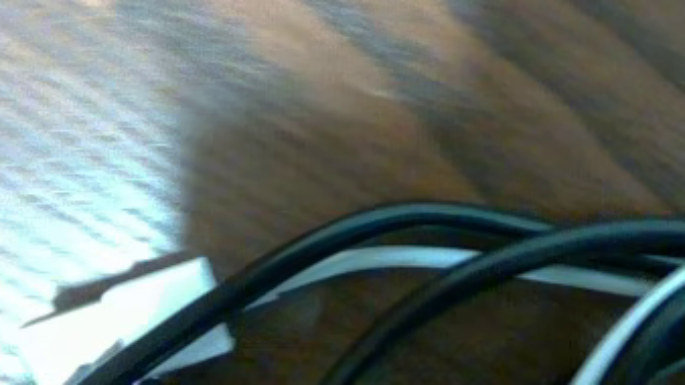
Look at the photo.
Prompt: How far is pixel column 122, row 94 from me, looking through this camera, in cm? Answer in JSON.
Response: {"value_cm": 9.4}

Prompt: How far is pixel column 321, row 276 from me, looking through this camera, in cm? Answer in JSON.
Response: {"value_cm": 9.4}

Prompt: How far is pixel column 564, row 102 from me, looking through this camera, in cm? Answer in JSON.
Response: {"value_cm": 9.0}

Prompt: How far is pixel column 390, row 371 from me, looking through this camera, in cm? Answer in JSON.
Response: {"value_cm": 9.7}

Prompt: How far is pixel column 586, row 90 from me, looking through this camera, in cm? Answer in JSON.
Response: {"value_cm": 9.0}

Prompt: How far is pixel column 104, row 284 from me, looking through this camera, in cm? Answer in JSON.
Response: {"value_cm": 9.8}

